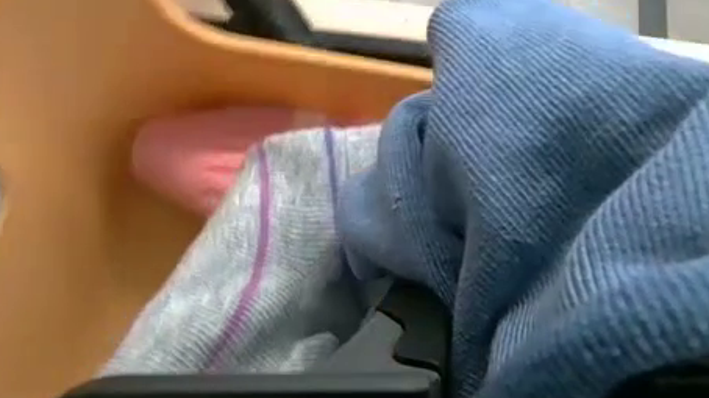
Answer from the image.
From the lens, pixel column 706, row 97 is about 65 millimeters away.
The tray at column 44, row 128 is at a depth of 130 millimeters.
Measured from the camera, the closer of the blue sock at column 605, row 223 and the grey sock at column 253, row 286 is the blue sock.
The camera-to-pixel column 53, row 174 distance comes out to 138 millimeters.
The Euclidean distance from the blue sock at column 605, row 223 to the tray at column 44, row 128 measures 128 millimeters.
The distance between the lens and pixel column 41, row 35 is 115 millimeters.
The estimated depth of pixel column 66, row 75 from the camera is 127 millimeters.
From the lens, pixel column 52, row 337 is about 149 millimeters away.
